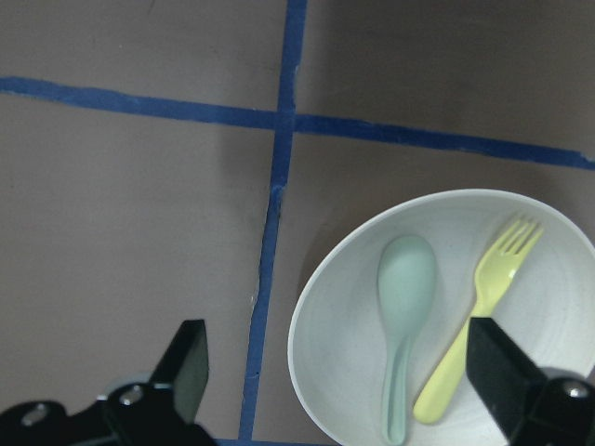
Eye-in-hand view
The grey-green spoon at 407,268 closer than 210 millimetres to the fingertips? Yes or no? Yes.
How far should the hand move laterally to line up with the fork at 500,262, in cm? 10.4 centimetres to the right.
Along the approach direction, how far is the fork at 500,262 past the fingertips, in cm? 10.7 centimetres.
